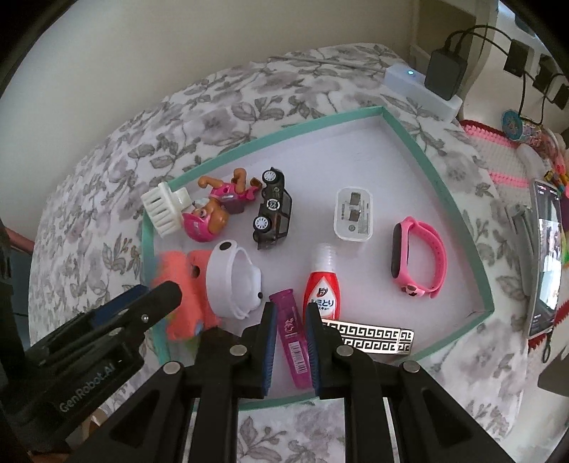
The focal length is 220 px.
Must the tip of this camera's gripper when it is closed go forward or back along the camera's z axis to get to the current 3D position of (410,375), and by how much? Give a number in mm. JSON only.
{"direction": "back", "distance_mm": 70}

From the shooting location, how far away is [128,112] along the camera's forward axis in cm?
35.8

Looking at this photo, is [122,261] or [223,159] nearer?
[223,159]

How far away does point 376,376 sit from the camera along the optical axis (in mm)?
61

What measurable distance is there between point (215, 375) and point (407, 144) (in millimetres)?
236

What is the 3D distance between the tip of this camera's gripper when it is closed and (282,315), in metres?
0.039

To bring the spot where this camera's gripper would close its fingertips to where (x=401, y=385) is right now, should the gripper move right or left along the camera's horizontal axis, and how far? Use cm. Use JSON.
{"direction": "right", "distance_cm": 3.9}

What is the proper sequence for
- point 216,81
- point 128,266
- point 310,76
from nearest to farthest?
point 128,266
point 310,76
point 216,81

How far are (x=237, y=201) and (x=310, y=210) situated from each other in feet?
0.219

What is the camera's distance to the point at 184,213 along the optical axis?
0.176 metres

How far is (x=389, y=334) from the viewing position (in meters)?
0.135

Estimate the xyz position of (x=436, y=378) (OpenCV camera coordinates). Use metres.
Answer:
(0.129, 0.111, 0.134)

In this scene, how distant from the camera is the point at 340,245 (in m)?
0.182

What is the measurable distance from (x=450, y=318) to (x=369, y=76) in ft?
1.120

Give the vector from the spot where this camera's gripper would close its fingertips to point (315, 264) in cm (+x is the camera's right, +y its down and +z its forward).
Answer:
(1.9, -2.6, 3.6)

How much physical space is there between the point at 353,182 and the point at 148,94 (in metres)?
0.519

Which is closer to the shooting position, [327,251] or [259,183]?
[327,251]

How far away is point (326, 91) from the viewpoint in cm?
24.0

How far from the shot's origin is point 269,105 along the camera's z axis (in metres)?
0.242

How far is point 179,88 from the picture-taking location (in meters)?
0.336

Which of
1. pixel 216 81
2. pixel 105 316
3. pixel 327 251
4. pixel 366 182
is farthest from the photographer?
pixel 216 81

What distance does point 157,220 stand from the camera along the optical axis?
0.186 metres

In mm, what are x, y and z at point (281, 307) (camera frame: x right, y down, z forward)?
(-5, 44, 166)

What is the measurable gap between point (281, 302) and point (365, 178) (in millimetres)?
138

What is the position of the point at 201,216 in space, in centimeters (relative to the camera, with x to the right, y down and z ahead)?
(-7.6, -3.0, 17.9)

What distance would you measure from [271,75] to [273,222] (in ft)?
0.952
